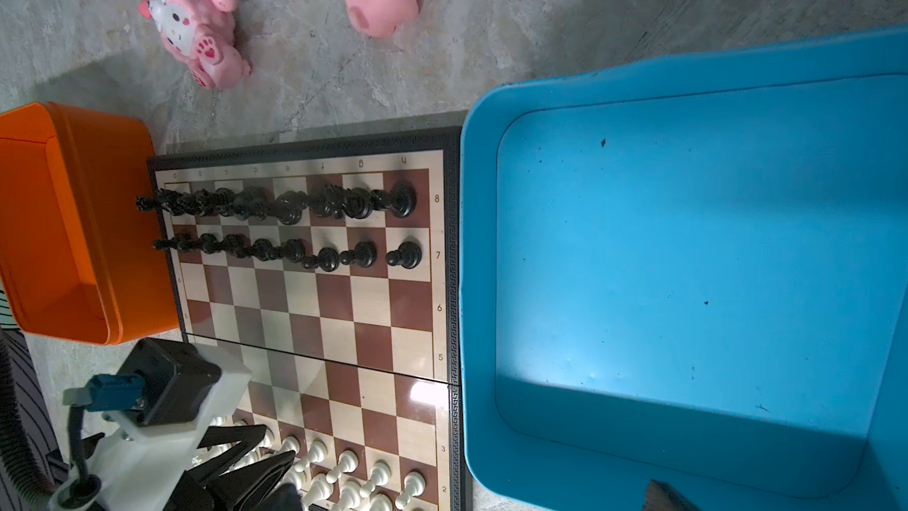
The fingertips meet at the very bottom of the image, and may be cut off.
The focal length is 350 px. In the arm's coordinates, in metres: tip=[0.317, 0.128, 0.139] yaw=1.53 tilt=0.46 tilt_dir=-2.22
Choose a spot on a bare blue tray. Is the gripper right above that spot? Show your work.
Bare blue tray: pixel (712, 268)
Going straight down, the gripper lands at: (548, 349)
Gap right in the image ≈ 0.078 m
Gap up in the image ≈ 0.049 m
Image right, in the arm's axes = (cos(yaw), sin(yaw)) = (cos(1.53), sin(1.53)) = (0.041, 0.999)
Image up, in the arm's axes = (-sin(yaw), cos(yaw)) = (-0.999, 0.041)
Move = gap right × image right + gap up × image up = 0.078 × (0.041, 0.999) + 0.049 × (-0.999, 0.041) = (-0.046, 0.080) m
Target = tip + move = (0.317, 0.128) + (-0.046, 0.080) = (0.271, 0.208) m
Distance to move = √((-0.046)² + 0.080²) = 0.092 m
Lined up (within 0.02 m)? 0.092 ≥ 0.02, so no
